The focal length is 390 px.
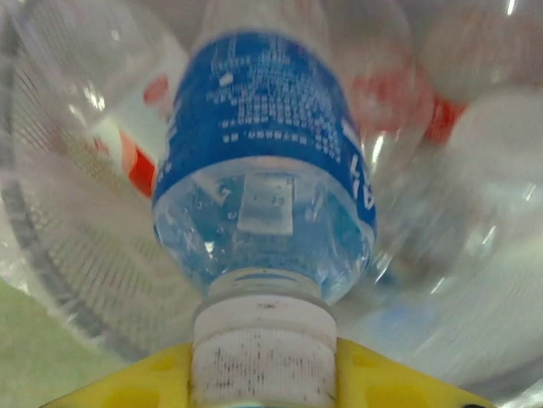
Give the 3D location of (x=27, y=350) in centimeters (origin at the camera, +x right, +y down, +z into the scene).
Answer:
(-29.6, 17.7, 45.3)

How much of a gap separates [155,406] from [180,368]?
0.036ft

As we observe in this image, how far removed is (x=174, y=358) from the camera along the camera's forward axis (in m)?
0.079

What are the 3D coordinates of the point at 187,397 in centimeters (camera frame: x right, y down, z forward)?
(-1.5, 3.5, 7.0)

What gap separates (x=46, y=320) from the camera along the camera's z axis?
1.490 feet

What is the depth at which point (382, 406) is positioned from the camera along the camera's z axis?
2.53 inches

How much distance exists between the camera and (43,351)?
447 mm

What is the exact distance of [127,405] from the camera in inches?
2.53

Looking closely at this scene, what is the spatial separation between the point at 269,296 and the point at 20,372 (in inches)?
20.27

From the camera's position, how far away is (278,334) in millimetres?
72

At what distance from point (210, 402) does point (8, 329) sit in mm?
525

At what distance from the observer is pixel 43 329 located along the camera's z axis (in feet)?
1.485

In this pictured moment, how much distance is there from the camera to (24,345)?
455 millimetres

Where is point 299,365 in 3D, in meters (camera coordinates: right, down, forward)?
(0.005, 0.029, 0.069)

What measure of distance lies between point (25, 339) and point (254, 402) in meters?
0.509

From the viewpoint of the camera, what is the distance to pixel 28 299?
466 millimetres
